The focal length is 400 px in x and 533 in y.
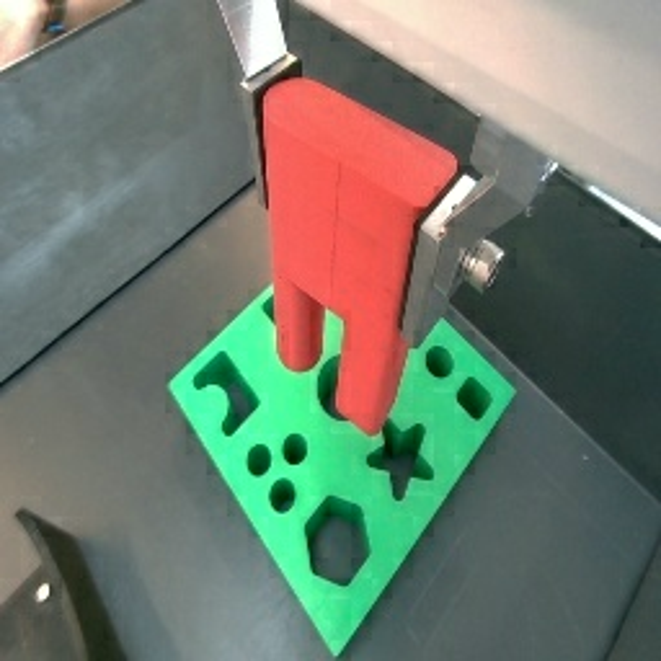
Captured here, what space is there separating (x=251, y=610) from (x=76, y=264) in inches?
15.27

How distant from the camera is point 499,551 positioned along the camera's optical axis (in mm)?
360

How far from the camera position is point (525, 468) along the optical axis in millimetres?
390

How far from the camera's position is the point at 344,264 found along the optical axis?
134mm

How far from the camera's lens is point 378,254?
12.2cm

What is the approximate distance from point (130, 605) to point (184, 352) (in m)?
0.195

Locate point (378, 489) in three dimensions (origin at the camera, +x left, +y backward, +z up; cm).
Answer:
(-4.6, -33.7, -10.0)

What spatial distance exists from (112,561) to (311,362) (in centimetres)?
29.3

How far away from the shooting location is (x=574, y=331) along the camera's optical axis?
0.374 m

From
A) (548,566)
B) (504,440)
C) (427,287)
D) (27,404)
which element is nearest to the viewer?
(427,287)

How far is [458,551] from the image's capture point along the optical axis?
36.1cm

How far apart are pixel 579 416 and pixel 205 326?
40.8cm

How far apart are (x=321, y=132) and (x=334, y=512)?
11.66 inches

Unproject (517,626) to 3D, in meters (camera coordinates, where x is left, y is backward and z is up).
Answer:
(-0.164, -0.336, -0.187)

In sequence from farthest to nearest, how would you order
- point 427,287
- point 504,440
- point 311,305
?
point 504,440
point 311,305
point 427,287

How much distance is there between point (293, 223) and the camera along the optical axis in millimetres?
141

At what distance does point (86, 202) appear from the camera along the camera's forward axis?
541 mm

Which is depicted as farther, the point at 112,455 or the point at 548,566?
the point at 112,455

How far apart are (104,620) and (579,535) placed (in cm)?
42.6

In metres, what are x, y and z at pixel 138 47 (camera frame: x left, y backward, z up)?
(0.216, -0.466, 0.248)

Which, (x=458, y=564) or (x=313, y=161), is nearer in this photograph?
(x=313, y=161)

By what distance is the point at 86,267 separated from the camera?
0.511 metres

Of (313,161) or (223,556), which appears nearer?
(313,161)
